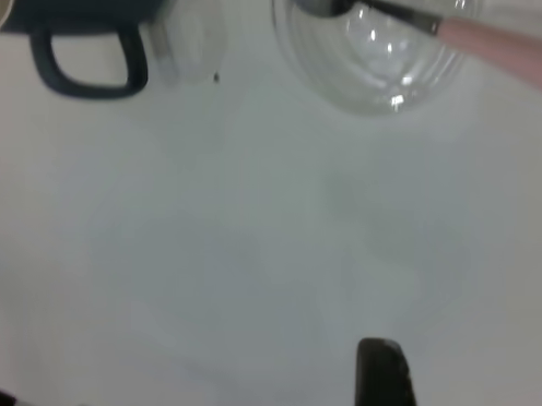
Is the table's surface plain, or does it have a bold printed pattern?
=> The surface looks plain, with no bold printed pattern.
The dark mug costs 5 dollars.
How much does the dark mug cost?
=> The dark mug costs 5 dollars.
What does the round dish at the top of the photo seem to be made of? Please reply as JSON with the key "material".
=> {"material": "clear glass or clear plastic"}
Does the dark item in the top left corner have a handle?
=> Yes, it has a looped handle.
What's the distance to the spot at 384,85 from the camera position? Give it in centimeters.
=> 28.4
